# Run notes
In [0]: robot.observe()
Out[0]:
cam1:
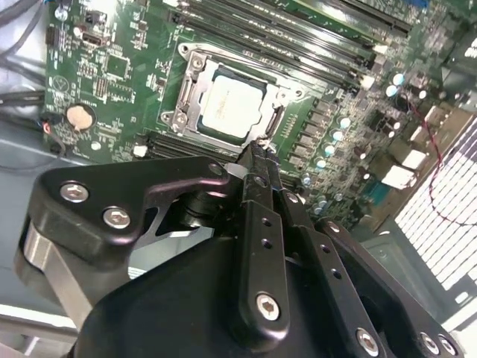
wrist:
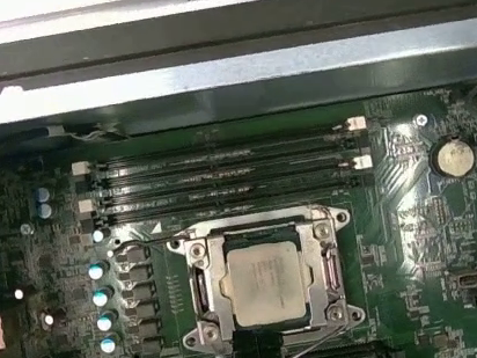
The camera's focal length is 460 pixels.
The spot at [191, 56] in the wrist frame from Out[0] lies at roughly 11 cm from the camera.
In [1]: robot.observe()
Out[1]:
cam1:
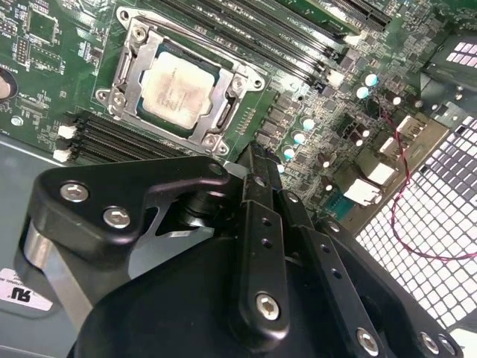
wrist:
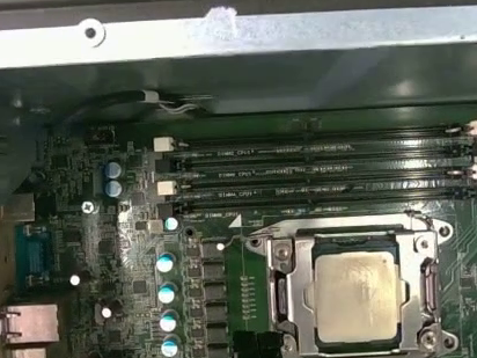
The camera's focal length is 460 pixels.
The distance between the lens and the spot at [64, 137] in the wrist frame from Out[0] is 23 cm.
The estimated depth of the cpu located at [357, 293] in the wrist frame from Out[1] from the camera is 22 cm.
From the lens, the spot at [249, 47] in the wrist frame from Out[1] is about 8 cm away.
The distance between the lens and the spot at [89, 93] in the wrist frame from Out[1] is 16 cm.
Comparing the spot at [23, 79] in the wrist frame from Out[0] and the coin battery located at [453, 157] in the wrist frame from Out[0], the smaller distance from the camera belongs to the spot at [23, 79] in the wrist frame from Out[0].
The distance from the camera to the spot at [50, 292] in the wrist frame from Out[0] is 26 cm.
